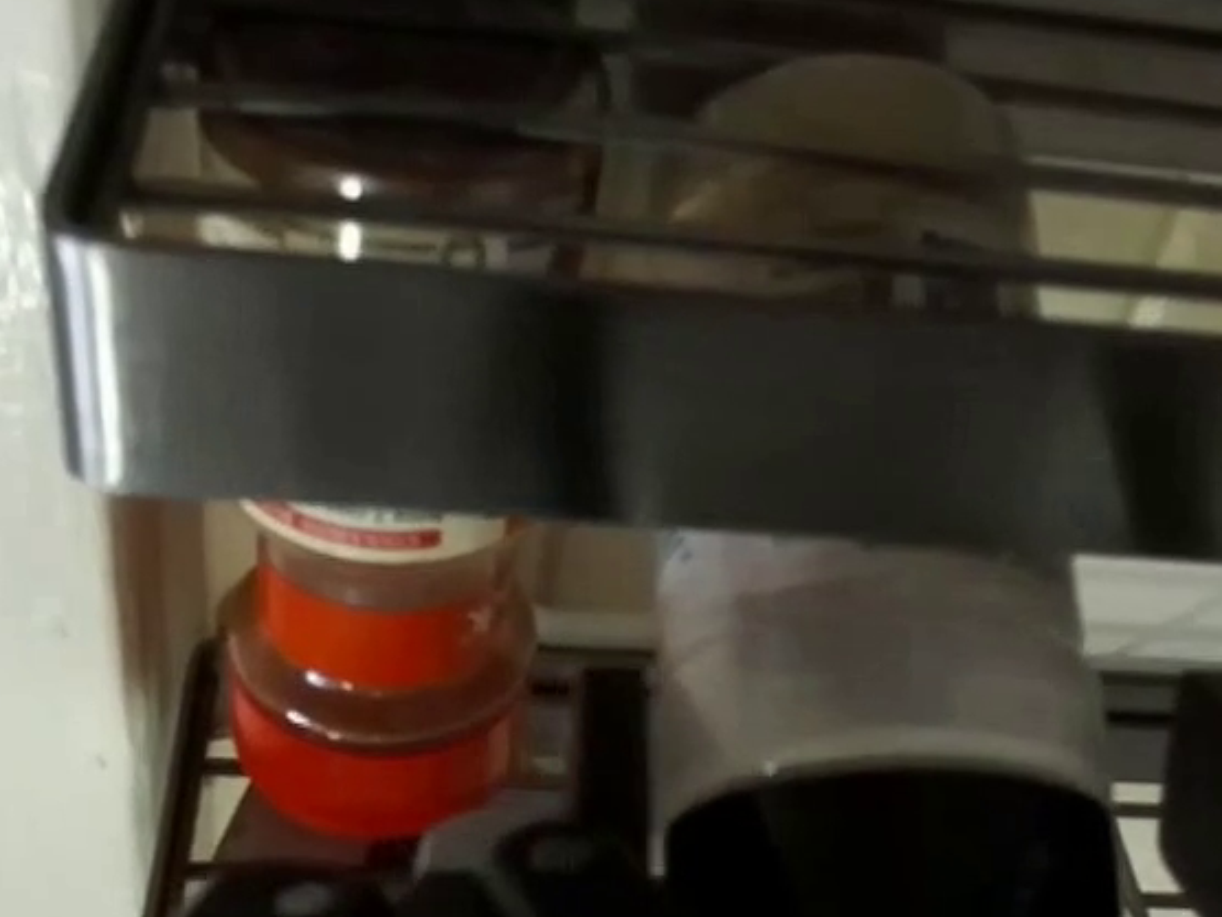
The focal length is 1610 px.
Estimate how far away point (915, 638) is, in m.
0.145
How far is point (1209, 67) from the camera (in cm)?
19.6
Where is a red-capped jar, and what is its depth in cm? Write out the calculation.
Pixel: (374, 669)
Endpoints: (228, 668), (526, 689)
Size in the image = sqrt((526 - 228)^2 + (689 - 668)^2) = 299 px
Physical size: about 4.1 cm
Distance = focal length * physical size / size in the image = 1610 * 4.1 / 299 = 22.1 cm
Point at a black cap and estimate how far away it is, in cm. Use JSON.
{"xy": [900, 898], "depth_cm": 13.7}
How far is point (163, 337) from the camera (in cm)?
12.6
